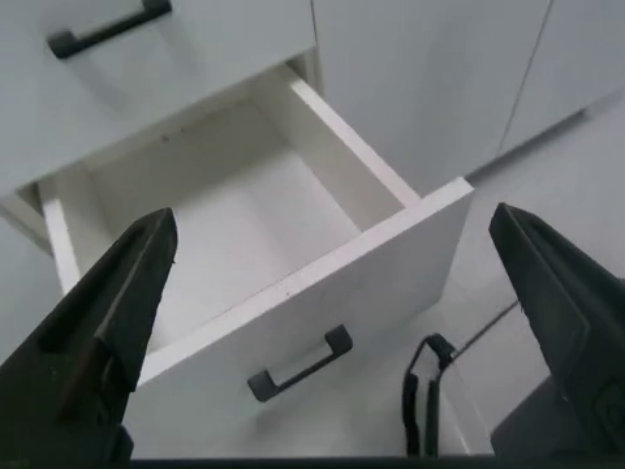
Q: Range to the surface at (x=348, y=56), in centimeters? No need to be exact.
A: 47
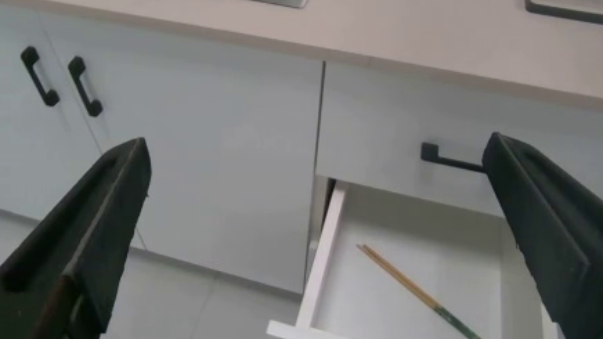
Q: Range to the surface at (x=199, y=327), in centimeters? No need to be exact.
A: 102
